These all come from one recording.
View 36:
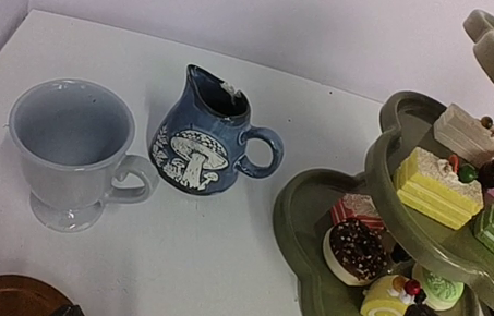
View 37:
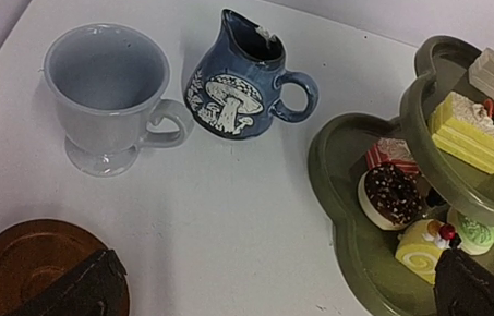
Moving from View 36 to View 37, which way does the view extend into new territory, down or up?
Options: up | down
down
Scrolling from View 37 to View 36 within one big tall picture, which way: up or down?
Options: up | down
up
